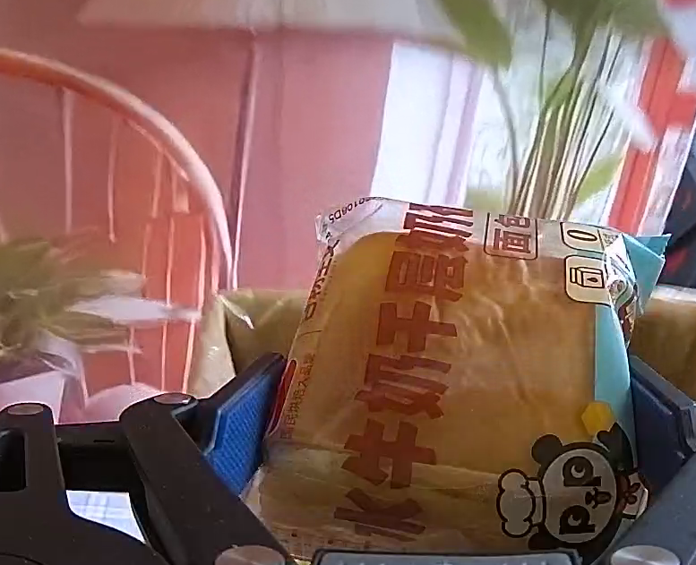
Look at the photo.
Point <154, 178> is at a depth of forty-five centimetres.
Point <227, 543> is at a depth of seven centimetres.
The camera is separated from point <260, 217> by fifty centimetres.
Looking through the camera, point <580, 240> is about thirteen centimetres away.
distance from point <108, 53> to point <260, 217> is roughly seventeen centimetres
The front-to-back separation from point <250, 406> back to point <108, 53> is twenty-seven centimetres.
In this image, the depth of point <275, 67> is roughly forty-four centimetres.
